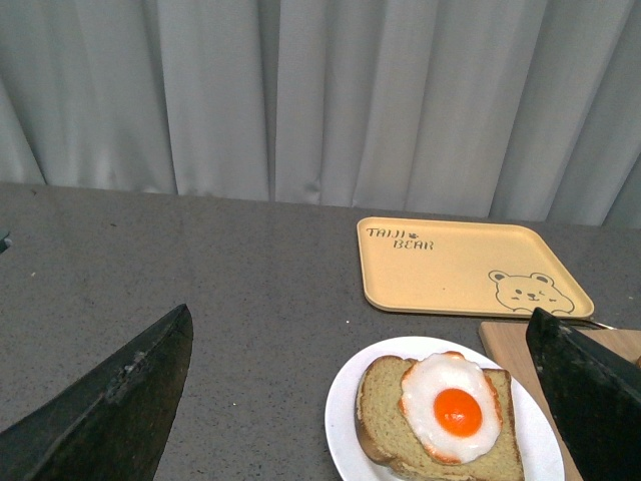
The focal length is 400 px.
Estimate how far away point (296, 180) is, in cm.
72.0
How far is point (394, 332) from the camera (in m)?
0.48
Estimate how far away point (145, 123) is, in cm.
68.1
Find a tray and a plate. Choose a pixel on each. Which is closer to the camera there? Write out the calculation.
Tray: at (422, 266), depth ~ 60.4 cm
Plate: at (346, 443), depth ~ 33.6 cm
Comparison: 33.6 < 60.4
Closer to the camera: plate
